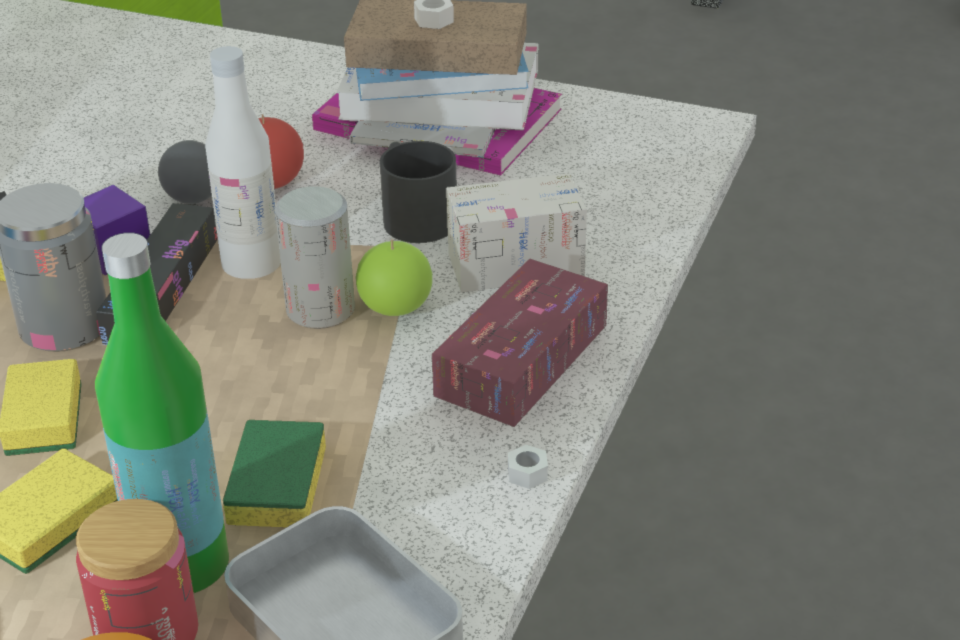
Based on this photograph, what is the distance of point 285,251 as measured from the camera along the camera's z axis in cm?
146.7

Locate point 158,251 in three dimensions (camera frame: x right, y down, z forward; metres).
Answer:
(-0.312, -0.066, 1.552)

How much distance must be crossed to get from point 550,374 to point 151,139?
62.9cm

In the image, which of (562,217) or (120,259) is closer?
(120,259)

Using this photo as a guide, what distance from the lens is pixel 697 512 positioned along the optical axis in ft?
7.917

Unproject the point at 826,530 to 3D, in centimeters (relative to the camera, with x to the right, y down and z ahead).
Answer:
(51.5, 31.3, 237.8)

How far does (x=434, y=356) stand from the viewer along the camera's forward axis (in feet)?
4.587

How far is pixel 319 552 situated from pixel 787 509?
1295mm

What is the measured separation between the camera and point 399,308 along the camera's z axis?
1.496 meters

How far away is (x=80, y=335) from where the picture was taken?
1.480m

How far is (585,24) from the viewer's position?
3.742 m

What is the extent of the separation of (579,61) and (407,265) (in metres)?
2.192

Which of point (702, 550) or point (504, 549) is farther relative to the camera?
point (702, 550)

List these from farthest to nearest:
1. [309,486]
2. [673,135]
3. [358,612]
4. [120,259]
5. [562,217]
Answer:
[673,135]
[562,217]
[309,486]
[358,612]
[120,259]

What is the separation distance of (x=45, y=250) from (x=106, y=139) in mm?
417

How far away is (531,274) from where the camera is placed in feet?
4.895

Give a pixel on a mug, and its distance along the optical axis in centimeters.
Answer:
[420,198], 159.5 centimeters

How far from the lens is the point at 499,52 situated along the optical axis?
171.7cm
